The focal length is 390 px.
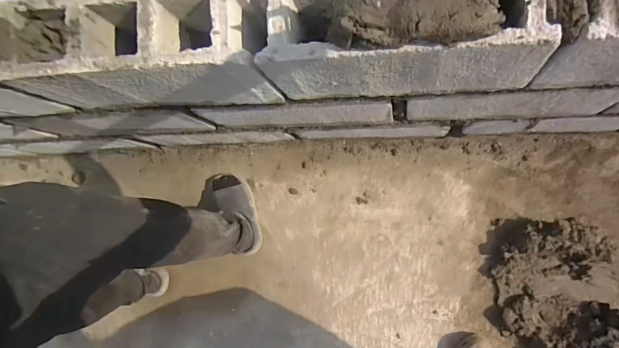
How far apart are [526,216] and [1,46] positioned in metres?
1.14

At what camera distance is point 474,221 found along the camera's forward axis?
40.34 inches

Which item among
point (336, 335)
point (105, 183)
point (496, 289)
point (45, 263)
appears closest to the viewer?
point (45, 263)

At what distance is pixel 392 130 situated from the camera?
973 mm

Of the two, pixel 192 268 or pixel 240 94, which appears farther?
pixel 192 268

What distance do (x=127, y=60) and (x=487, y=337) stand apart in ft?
3.38

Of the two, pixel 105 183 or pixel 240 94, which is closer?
pixel 240 94

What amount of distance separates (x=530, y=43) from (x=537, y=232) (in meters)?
0.64

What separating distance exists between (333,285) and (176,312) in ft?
1.61

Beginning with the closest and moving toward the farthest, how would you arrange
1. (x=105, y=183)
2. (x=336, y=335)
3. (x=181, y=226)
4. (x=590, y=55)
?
1. (x=590, y=55)
2. (x=181, y=226)
3. (x=336, y=335)
4. (x=105, y=183)

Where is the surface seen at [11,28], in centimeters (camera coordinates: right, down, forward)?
(-42.6, -20.8, 63.6)

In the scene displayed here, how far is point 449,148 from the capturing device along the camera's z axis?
1.06 meters

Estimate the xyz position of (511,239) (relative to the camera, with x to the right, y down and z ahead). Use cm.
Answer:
(53.3, 17.1, 96.5)

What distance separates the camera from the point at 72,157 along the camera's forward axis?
4.226 feet

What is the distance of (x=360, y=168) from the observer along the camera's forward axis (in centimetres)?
110.9

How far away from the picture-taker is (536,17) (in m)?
0.46

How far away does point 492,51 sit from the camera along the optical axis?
0.49 metres

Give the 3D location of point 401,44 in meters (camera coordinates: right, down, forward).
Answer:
(0.117, -0.161, 0.487)

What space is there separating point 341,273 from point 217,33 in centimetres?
74.7

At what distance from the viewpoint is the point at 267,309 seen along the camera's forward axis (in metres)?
1.15

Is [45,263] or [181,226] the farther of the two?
[181,226]

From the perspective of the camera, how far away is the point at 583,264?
94.0 centimetres

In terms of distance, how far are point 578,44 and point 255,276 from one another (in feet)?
3.21
